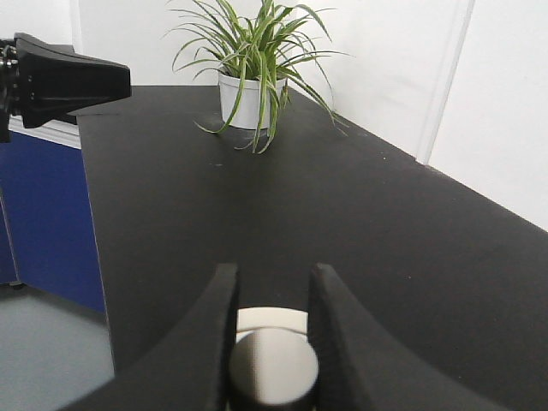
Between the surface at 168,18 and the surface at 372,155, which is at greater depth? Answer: The surface at 168,18 is more distant.
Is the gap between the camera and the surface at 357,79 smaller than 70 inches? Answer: yes
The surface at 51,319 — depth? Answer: Its depth is about 57.9 inches.
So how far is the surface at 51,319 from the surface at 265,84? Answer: Roughly 45.2 inches.
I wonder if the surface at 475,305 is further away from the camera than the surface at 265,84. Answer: no
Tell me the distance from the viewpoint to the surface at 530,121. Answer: Its depth is about 30.6 inches.
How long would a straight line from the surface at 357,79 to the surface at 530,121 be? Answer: It comes to 20.7 inches.
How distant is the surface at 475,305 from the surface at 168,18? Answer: It comes to 46.2 inches.
